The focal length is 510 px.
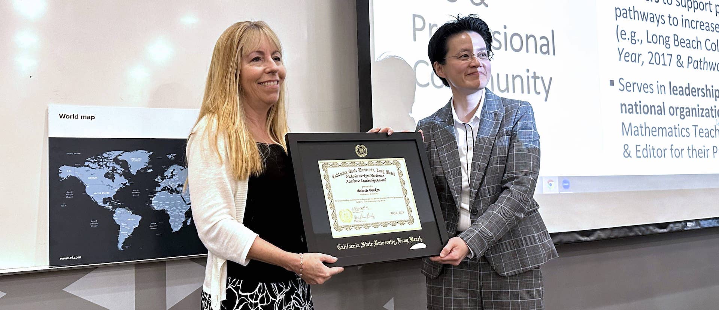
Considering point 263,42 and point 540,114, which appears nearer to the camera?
point 263,42

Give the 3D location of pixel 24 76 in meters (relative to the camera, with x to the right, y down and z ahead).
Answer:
(-1.00, -0.23, 1.52)

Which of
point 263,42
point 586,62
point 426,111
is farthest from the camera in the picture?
point 586,62

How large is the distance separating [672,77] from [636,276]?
43.6 inches

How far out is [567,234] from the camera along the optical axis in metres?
2.33

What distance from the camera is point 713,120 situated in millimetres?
2961

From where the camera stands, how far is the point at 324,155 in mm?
1366

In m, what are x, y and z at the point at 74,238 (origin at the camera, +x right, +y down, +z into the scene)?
(-0.86, 0.25, 1.54)

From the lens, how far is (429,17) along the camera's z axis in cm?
208

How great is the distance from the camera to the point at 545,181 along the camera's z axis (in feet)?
7.57

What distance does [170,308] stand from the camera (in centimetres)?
170

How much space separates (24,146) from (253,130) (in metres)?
0.72

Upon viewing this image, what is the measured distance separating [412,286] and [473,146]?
0.81 m

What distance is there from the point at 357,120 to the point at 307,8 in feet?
1.55

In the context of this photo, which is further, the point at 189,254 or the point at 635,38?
the point at 635,38

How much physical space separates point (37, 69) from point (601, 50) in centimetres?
242

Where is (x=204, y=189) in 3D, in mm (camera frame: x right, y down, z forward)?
(-366, 82, 1205)

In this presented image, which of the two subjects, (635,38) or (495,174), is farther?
(635,38)

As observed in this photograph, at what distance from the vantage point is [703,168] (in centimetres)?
287

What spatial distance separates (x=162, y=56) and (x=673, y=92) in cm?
263

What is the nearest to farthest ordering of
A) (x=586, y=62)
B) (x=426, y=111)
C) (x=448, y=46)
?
(x=448, y=46) → (x=426, y=111) → (x=586, y=62)

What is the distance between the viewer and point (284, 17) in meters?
1.92

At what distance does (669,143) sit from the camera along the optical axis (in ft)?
9.04
